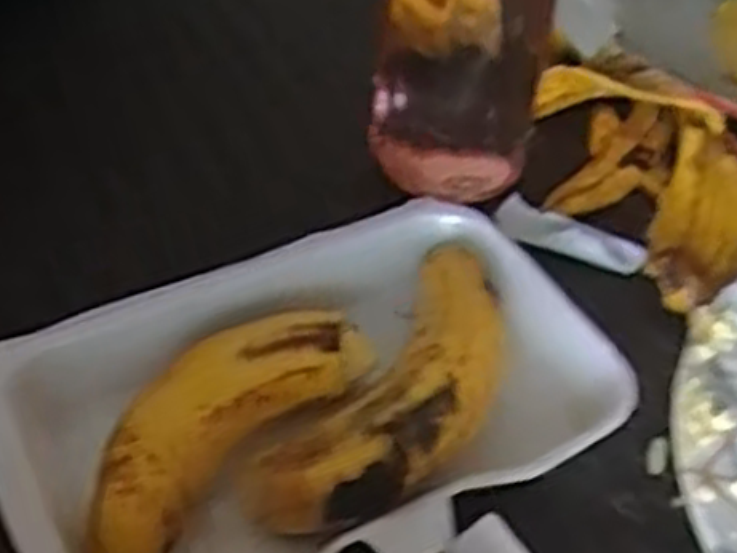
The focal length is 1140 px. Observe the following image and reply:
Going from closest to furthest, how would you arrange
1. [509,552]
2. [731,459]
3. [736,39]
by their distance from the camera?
[509,552] → [731,459] → [736,39]

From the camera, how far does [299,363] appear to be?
1.135ft

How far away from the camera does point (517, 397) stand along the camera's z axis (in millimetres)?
344

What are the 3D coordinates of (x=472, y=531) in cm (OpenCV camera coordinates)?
(2.8, 6.7, 30.2)

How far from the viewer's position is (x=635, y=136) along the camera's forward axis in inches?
17.98

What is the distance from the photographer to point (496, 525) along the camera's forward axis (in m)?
0.302

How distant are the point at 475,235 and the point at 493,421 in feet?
0.252

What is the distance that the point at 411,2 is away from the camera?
0.417 metres

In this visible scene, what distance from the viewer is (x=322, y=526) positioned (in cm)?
31.8

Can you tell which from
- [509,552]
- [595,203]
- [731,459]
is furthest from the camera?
[595,203]

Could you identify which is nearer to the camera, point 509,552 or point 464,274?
point 509,552

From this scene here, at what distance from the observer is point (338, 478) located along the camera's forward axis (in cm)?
31.5

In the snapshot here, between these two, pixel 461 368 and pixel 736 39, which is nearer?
pixel 461 368

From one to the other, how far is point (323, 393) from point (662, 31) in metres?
0.248

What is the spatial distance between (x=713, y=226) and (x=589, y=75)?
0.079 metres

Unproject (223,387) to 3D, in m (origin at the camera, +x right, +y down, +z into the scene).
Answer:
(-0.042, 0.032, 0.334)

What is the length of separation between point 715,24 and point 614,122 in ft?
0.298

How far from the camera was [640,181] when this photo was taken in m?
0.447

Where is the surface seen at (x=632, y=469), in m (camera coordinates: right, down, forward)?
(0.081, 0.059, 0.349)

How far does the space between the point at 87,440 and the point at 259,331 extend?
59mm

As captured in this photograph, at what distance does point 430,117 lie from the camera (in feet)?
1.450
